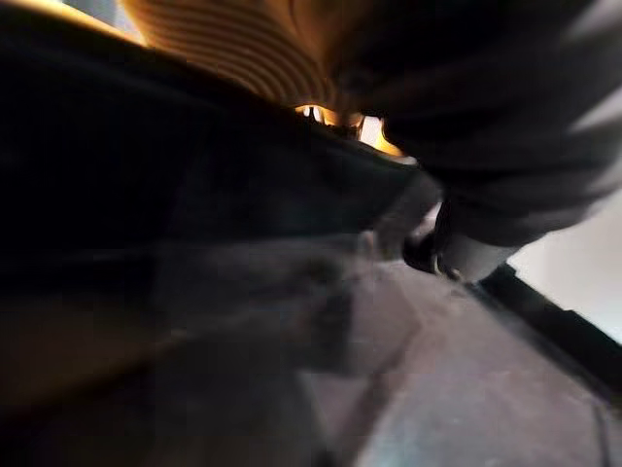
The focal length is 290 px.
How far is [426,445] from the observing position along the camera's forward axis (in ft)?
0.25

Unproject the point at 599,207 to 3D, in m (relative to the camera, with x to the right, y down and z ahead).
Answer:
(0.060, -0.008, 0.063)

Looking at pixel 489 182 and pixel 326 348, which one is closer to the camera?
pixel 489 182

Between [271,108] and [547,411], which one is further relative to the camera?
[547,411]

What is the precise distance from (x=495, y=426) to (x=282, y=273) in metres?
0.08

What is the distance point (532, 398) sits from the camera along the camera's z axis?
11.4 cm

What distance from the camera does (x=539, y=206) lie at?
0.06 m

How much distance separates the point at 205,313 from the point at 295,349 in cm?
2.6

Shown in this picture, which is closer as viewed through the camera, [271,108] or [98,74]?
[98,74]

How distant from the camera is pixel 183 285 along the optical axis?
78 millimetres

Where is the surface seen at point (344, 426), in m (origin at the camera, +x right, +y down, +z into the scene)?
(0.006, 0.043, 0.069)

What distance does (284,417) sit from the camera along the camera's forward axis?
0.211ft

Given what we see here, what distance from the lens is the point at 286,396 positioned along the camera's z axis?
0.07 meters

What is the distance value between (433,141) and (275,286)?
62mm

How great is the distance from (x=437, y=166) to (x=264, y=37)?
1.88 inches

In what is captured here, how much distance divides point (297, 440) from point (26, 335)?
5.8 cm

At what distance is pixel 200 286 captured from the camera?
0.08 meters

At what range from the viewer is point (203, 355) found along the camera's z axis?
2.63 inches

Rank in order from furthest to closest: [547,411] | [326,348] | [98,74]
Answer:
1. [547,411]
2. [326,348]
3. [98,74]

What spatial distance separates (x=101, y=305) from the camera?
65 mm

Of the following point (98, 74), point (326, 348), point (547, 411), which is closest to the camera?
point (98, 74)

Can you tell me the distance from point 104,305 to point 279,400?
0.04 meters

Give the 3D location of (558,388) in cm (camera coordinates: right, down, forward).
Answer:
(10.6, 6.4, 13.1)
